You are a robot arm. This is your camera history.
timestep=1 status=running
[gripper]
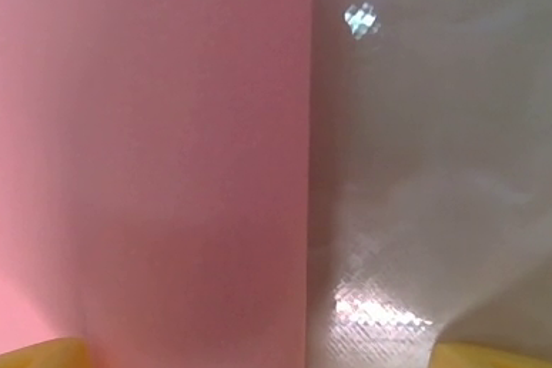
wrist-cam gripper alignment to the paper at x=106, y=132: left: 3 centimetres, then up: 4 centimetres
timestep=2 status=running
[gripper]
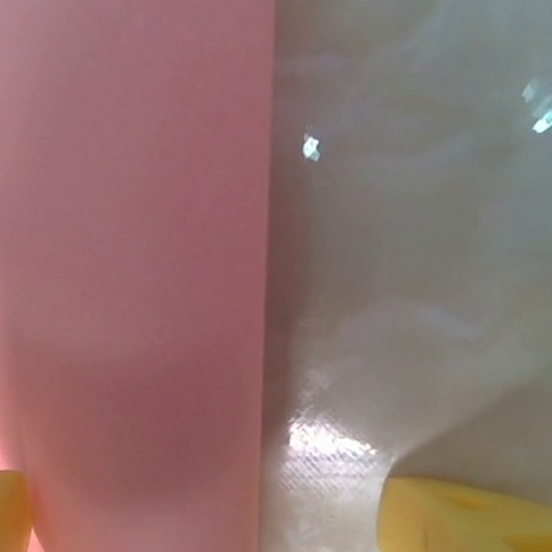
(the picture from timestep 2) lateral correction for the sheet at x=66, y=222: left
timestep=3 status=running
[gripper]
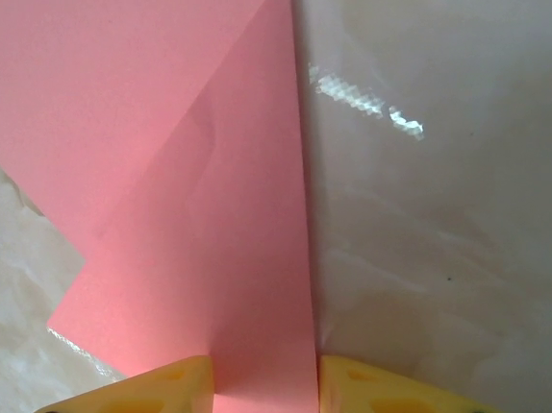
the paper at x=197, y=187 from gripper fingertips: 5 centimetres
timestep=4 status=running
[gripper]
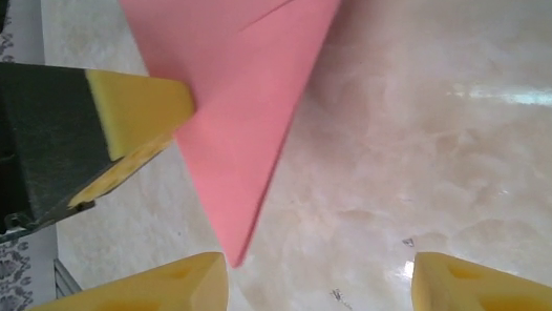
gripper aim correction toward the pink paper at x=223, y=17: left: 4 centimetres, then up: 4 centimetres
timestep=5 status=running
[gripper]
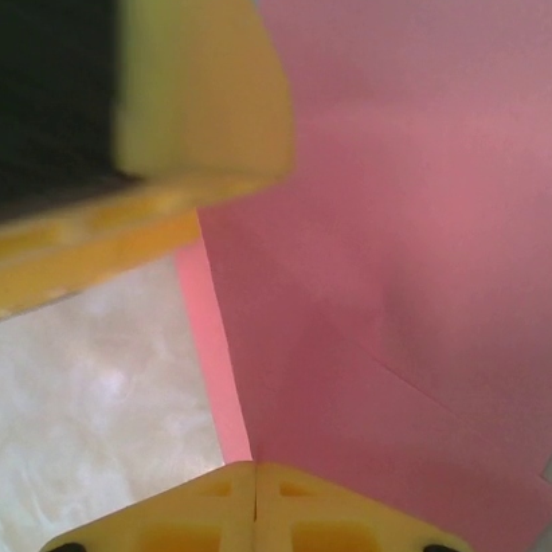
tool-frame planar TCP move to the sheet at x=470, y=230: right: 4 centimetres, then up: 4 centimetres
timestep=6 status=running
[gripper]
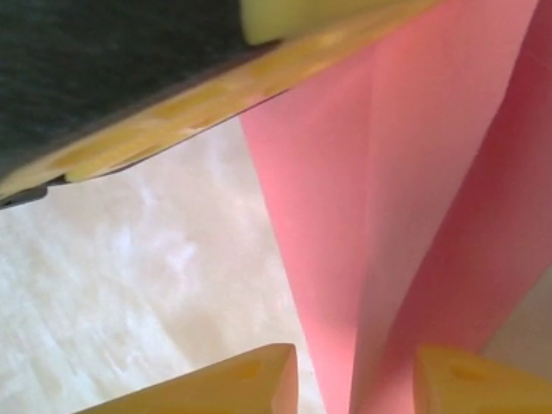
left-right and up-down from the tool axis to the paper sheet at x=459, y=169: right: 2 centimetres, then up: 3 centimetres
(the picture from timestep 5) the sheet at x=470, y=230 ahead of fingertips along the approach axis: 3 centimetres
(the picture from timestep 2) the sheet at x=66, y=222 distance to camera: 9 centimetres
